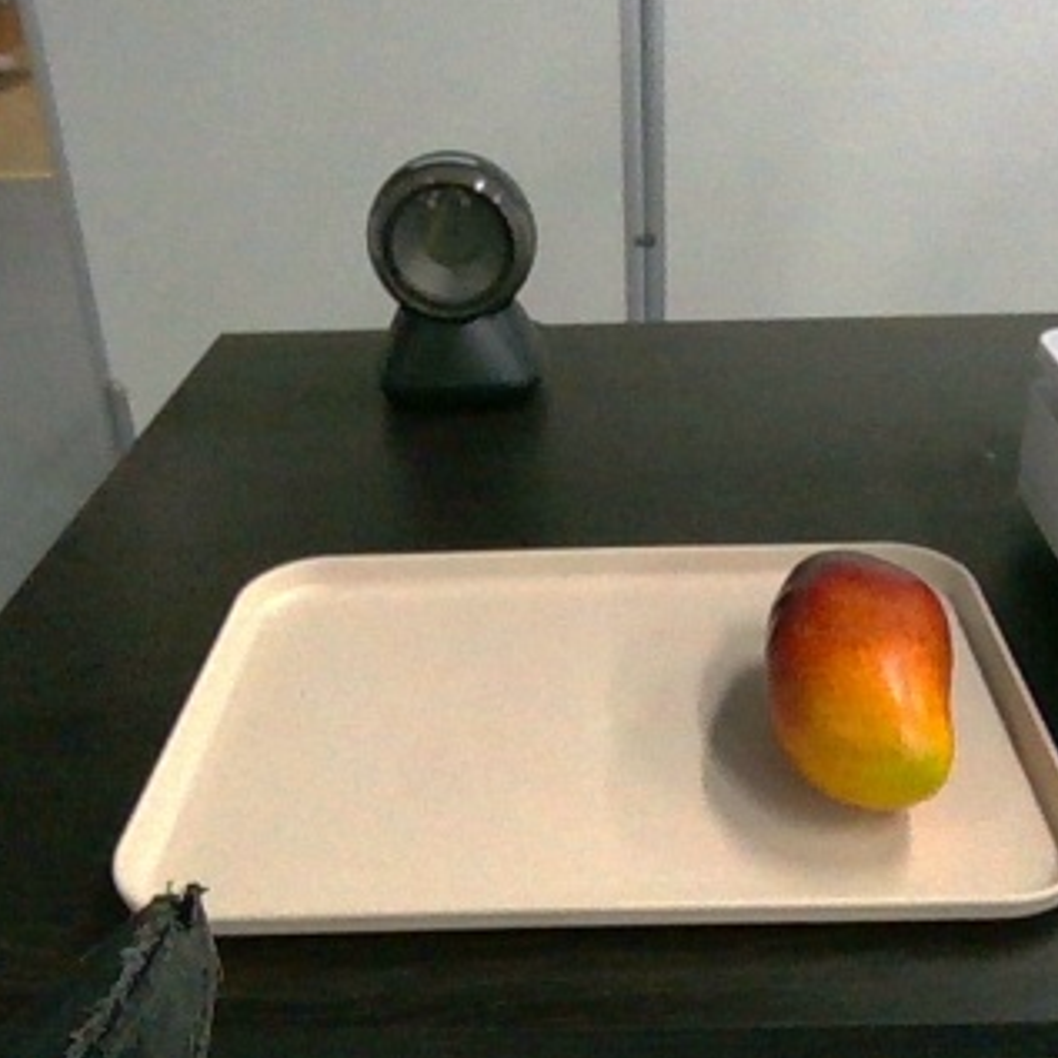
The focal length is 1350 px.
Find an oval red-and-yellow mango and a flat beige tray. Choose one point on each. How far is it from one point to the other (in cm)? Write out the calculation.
Oval red-and-yellow mango: pixel (866, 672), depth: about 42.4 cm
Flat beige tray: pixel (432, 739), depth: about 49.0 cm
Offset across the image: about 14.8 cm
Depth offset = 49.0 - 42.4 = 6.6 cm
Distance = sqrt(offset across the image^2 + depth offset^2) = sqrt(14.8^2 + 6.6^2) = 16.2 cm
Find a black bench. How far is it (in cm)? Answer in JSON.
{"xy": [595, 428], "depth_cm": 73.2}
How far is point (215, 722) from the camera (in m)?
0.500
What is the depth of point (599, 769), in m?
0.469
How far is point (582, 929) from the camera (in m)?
0.406
